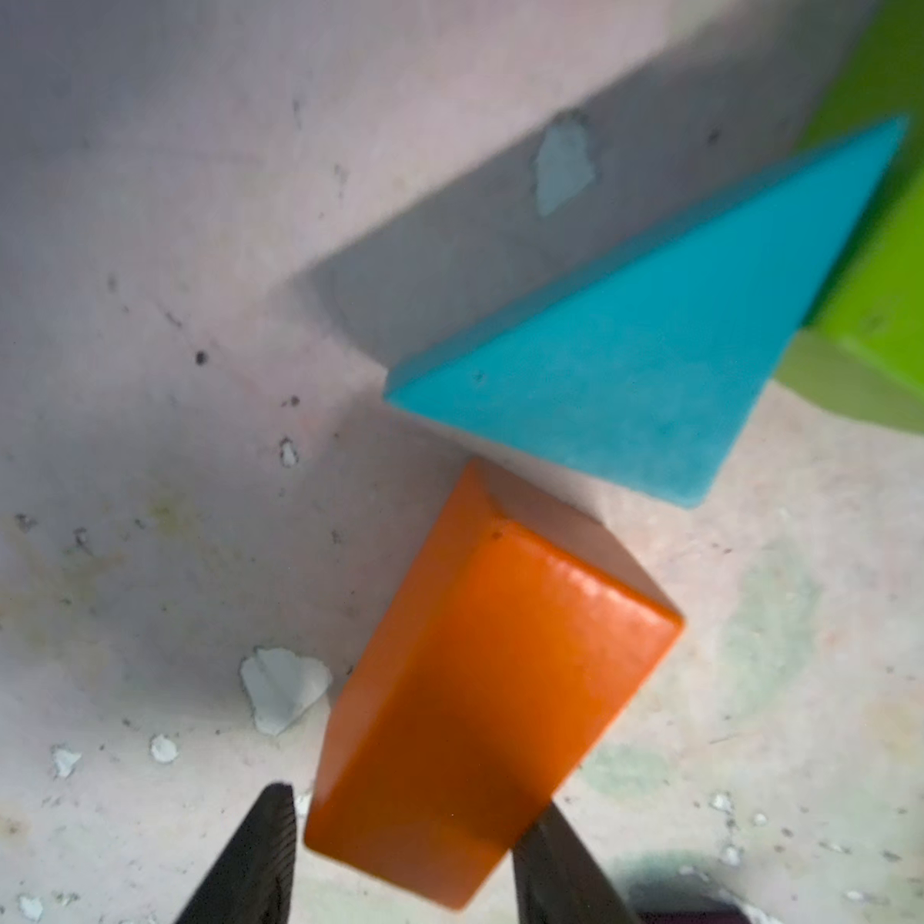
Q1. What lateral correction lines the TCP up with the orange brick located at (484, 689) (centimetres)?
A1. right 1.0 centimetres

